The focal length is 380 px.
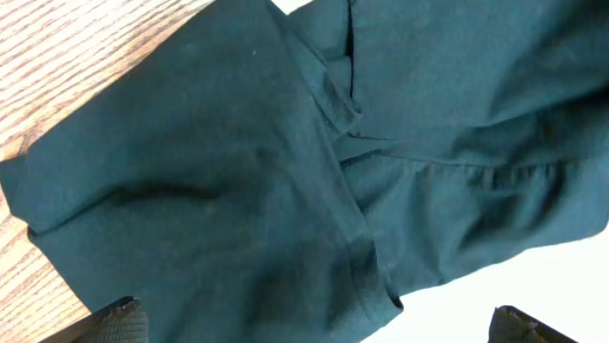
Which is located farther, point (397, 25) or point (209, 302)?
point (209, 302)

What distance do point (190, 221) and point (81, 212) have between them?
2.36 inches

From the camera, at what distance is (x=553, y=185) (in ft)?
0.769

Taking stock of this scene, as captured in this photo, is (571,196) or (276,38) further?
(571,196)

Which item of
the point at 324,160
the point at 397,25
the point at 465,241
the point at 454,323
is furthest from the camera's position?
the point at 454,323

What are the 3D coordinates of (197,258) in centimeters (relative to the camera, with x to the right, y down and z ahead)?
(-6.9, 5.6, 24.7)

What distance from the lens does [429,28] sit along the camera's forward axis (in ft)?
0.644

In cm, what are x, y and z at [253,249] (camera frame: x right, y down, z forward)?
(-3.3, 5.1, 25.1)

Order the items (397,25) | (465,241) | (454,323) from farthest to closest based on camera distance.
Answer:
1. (454,323)
2. (465,241)
3. (397,25)

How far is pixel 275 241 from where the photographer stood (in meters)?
0.250

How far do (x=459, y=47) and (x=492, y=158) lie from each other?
0.076 m

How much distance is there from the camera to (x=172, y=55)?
201 mm

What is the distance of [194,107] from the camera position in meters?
0.211

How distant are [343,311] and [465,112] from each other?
0.142 meters

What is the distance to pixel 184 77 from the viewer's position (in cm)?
20.4

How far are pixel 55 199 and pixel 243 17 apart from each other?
0.478ft

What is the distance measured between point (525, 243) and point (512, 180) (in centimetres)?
4.5

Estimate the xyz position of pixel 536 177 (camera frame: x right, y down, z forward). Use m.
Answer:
(0.146, 0.004, 0.234)

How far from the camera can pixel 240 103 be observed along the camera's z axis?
0.690 ft

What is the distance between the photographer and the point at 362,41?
200 mm

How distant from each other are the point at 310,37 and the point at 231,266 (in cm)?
15.1

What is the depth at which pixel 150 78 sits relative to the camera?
0.205m
